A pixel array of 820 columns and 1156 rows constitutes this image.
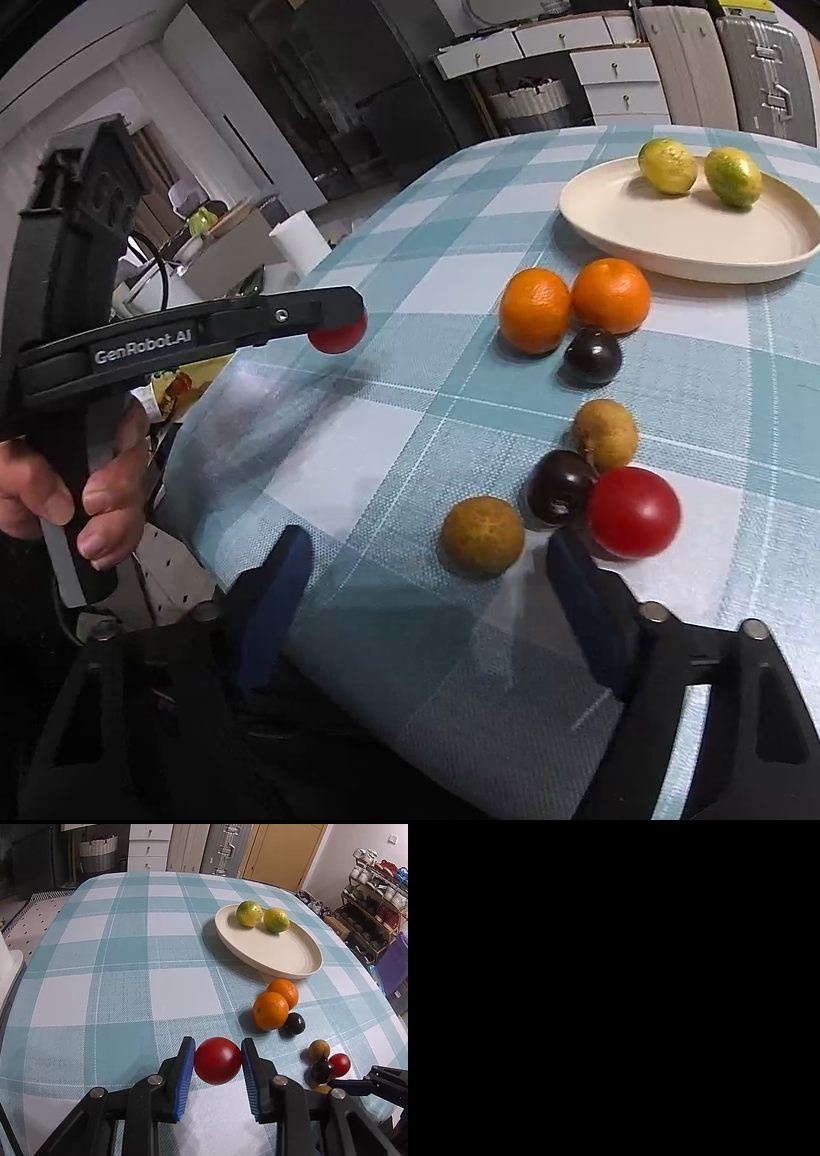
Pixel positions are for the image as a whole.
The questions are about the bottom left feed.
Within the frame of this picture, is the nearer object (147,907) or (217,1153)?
(217,1153)

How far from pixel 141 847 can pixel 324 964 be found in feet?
6.150

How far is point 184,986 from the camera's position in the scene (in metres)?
0.262

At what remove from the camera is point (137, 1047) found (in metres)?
0.196

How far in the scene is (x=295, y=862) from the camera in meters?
2.190

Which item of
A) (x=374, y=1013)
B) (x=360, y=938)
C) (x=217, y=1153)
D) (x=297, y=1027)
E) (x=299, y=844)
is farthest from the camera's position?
(x=299, y=844)

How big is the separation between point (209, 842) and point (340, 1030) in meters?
1.940

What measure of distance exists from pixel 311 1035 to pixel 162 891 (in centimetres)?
46.9

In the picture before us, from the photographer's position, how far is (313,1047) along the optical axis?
211 millimetres

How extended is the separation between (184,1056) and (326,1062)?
0.628ft

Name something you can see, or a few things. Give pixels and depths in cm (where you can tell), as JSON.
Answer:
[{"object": "table", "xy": [112, 958], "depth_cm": 27.3}, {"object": "dark plum", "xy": [295, 1024], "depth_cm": 22.6}, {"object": "shoe rack", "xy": [378, 895]}, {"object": "purple bag", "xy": [400, 965]}, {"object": "red tomato", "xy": [217, 1061], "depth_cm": 11.3}, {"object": "cream plate", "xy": [287, 952], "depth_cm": 35.6}]

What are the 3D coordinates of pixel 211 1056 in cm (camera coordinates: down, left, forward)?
(4.1, -0.4, 11.5)

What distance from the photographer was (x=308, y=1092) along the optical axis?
65 mm

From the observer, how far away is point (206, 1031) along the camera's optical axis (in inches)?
8.87

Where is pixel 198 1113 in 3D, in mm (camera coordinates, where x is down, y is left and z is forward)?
(119, 7, 162)

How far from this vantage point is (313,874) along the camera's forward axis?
2267 millimetres

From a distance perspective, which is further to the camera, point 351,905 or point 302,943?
point 351,905

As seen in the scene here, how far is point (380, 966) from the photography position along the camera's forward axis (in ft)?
4.171
